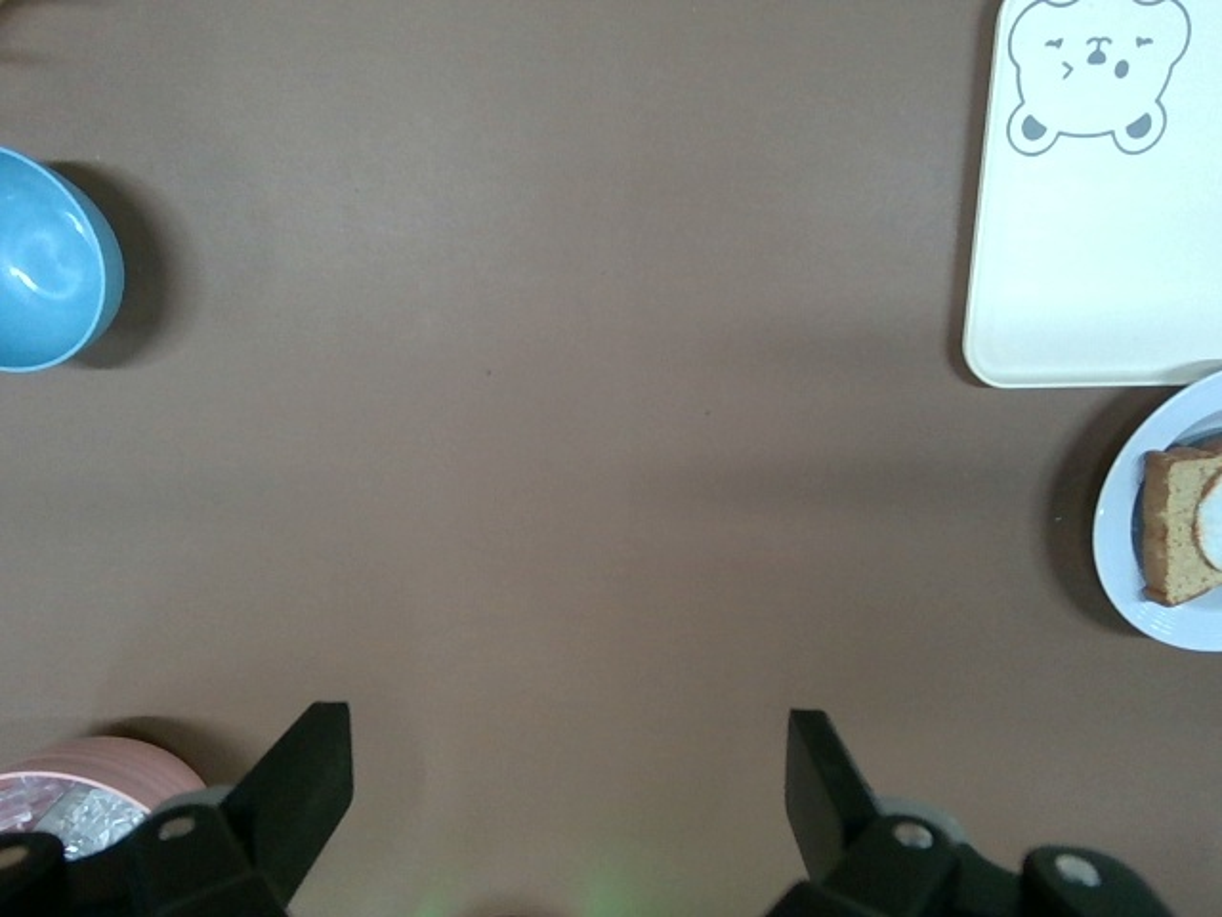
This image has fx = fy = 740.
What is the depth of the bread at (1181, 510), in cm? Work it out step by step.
Physical span ≈ 11.2 cm
Opposite edges: (1181, 447), (1181, 602)
Span in the image = 602 - 447 = 155 px
Depth = focal length × physical span / span in the image = 740 × 11.2 / 155 = 53.5 cm
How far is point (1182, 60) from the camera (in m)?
0.470
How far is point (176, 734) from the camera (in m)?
0.586
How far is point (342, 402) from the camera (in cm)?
52.0
